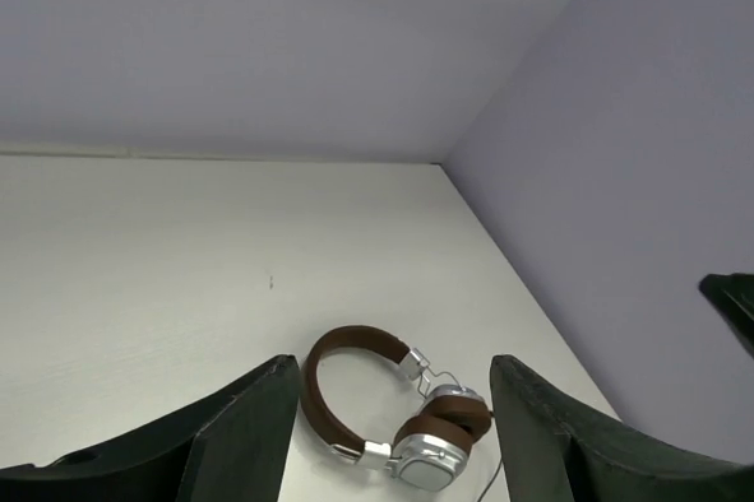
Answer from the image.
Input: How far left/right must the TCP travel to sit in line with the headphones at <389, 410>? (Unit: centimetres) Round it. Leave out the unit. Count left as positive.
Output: 2
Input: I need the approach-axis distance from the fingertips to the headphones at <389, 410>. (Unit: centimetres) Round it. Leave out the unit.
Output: 18
